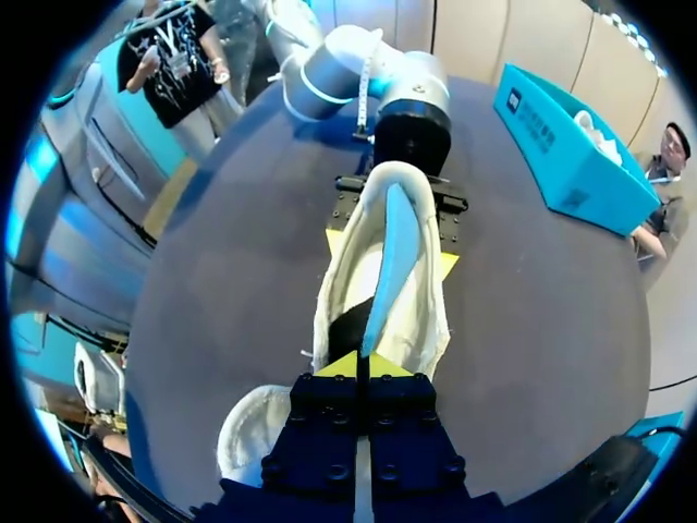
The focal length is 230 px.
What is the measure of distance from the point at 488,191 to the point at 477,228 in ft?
0.253

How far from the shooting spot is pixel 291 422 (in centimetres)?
6.5

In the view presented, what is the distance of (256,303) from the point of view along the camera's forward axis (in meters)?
0.228

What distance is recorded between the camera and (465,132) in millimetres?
348

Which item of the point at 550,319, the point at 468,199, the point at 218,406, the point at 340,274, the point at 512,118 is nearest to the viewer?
the point at 340,274

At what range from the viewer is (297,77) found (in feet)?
0.791

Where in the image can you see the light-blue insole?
(389, 251)

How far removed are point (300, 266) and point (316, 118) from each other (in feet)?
0.806

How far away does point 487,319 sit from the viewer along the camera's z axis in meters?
0.211

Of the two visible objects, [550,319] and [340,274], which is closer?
[340,274]

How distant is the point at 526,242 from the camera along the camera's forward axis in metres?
0.247

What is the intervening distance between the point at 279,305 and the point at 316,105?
28.5 cm

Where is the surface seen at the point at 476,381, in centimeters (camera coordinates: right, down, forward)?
(11.0, 11.2, 18.6)

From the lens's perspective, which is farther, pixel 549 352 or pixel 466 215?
pixel 466 215

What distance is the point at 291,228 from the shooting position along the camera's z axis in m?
0.265

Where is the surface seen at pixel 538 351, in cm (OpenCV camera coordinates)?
(19.6, 9.4, 19.0)

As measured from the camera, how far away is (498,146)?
1.091 feet

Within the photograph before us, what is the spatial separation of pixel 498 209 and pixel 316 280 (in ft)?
0.831
